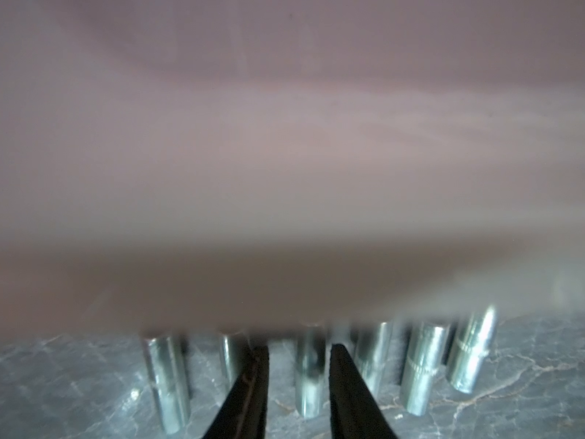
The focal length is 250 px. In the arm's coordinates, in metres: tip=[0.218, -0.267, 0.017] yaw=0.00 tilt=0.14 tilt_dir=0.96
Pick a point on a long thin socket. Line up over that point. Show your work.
Long thin socket: at (470, 346)
Where the gripper would land: (298, 347)
Gap right in the image: about 0.069 m
Gap up in the image: about 0.001 m
Image right, in the arm's axes = (cos(yaw), sin(yaw)) = (cos(0.00), sin(0.00)) = (1.000, 0.000)
Image up, in the arm's axes = (-sin(yaw), cos(yaw)) = (0.000, 1.000)
Move = gap right * image right + gap up * image up = 0.069 * (1.000, 0.000) + 0.001 * (0.000, 1.000) = (0.069, 0.001) m
Target = tip + move = (0.218, -0.267) + (0.069, 0.001) = (0.287, -0.266) m
Length of the move = sqrt(0.069^2 + 0.001^2) = 0.069 m
Lined up already (within 0.02 m)? 0.069 >= 0.02, so no
